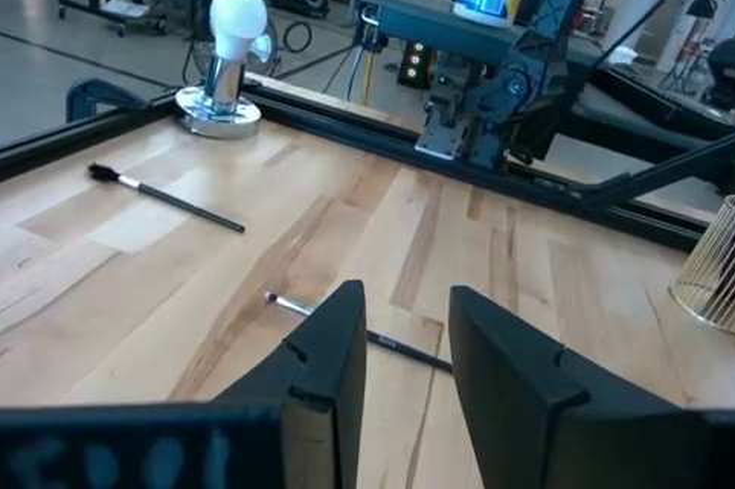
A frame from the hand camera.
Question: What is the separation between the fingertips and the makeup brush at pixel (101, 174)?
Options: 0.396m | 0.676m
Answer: 0.396m

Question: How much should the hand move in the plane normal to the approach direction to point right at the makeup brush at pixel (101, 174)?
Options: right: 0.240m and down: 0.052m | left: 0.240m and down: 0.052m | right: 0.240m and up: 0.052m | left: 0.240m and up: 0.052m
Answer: left: 0.240m and down: 0.052m

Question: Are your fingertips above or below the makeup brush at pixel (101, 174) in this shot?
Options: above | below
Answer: below

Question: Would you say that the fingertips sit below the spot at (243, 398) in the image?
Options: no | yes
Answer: no

